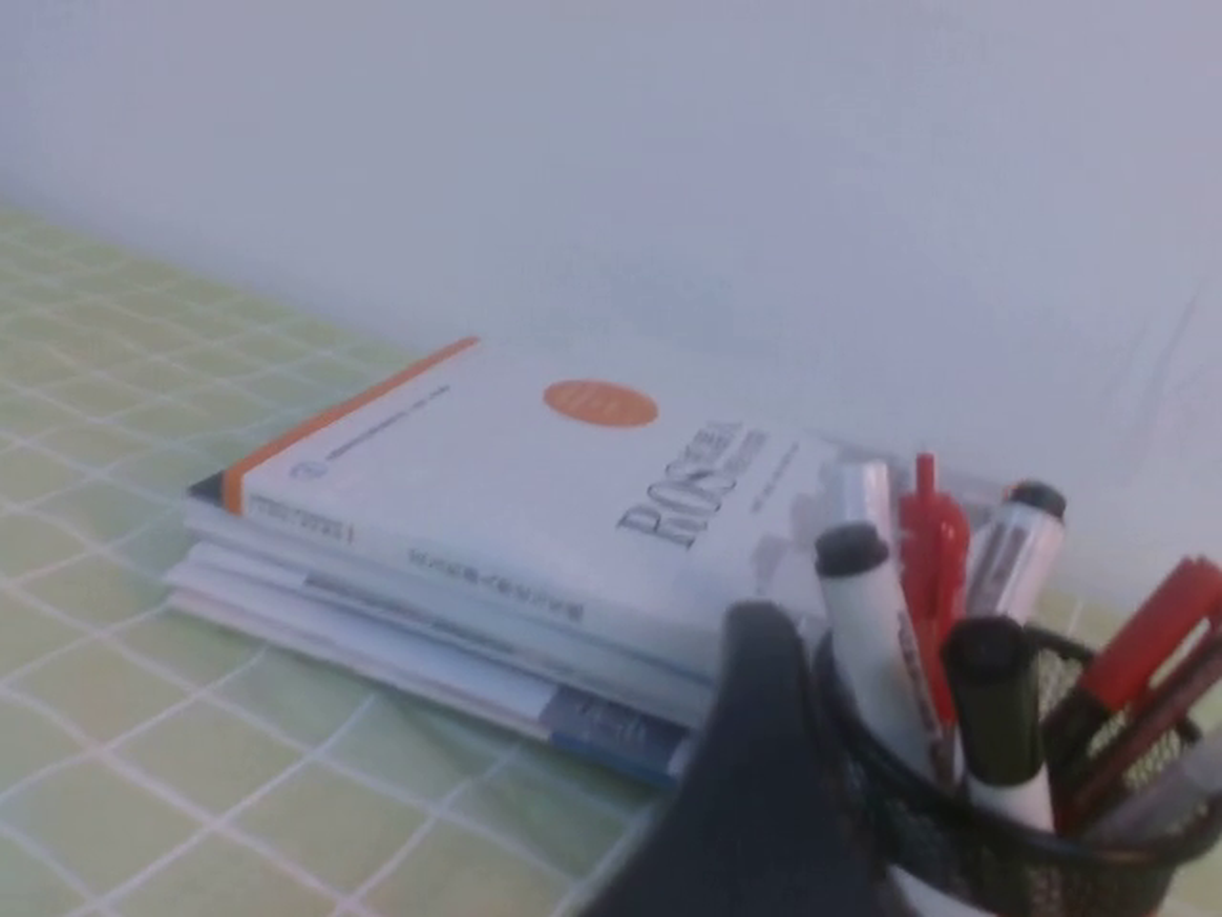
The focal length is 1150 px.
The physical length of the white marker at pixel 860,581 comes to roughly 0.049 m.
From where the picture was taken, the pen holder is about 0.229 m away.
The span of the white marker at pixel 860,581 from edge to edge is 0.015 m.
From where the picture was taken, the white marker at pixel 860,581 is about 0.230 m away.
